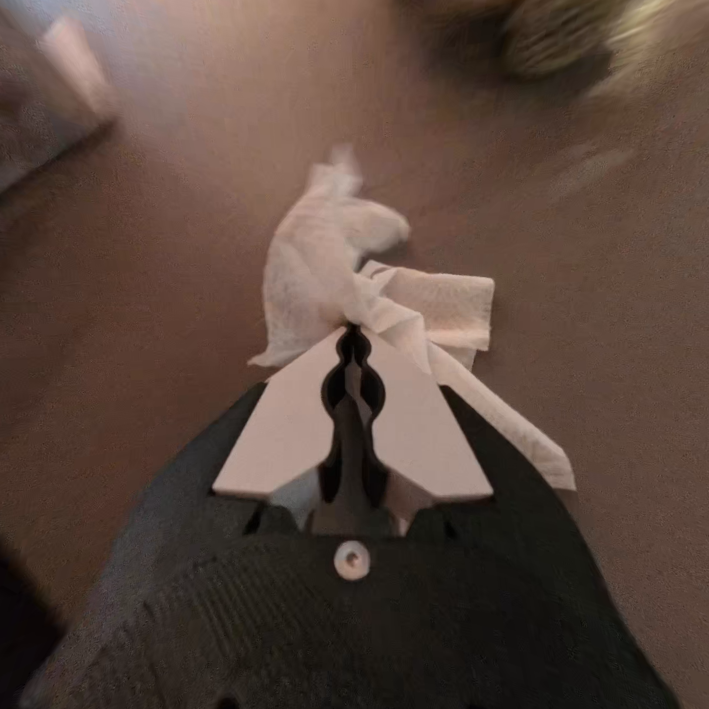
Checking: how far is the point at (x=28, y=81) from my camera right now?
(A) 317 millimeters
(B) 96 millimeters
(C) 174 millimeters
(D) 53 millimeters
(C) 174 millimeters
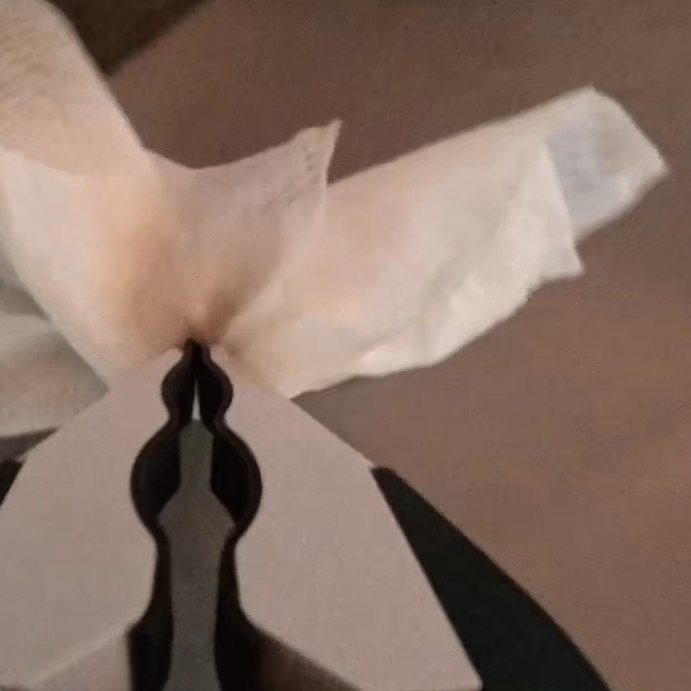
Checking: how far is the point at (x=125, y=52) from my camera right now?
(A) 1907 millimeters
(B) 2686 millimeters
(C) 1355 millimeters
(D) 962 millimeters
(D) 962 millimeters
